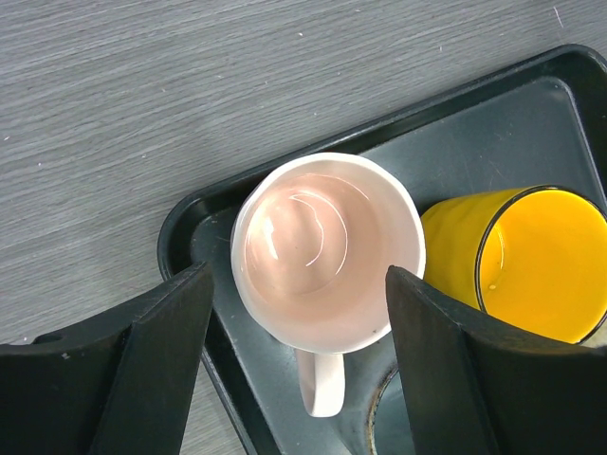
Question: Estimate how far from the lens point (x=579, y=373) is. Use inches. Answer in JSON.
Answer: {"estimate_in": 1.8}

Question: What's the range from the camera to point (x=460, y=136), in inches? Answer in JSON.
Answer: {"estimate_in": 10.6}

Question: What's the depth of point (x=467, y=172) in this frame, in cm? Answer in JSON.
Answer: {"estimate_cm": 27.1}

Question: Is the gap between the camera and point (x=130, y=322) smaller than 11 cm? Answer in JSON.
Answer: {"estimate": true}

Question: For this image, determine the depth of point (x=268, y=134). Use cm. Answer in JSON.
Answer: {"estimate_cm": 24.1}

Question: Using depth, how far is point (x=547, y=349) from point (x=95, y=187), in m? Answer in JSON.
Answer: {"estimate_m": 0.234}

